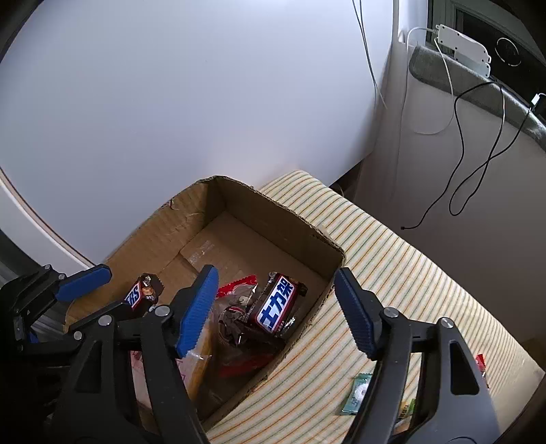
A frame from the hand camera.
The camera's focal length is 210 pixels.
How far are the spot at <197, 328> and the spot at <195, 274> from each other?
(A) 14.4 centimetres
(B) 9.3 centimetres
A
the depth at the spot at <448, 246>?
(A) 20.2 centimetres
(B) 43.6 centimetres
B
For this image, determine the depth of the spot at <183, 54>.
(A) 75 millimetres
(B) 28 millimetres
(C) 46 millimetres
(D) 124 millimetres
D
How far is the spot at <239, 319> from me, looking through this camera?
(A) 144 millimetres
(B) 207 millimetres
A
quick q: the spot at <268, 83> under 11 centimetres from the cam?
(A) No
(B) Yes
A
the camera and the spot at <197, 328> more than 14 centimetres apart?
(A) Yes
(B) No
B
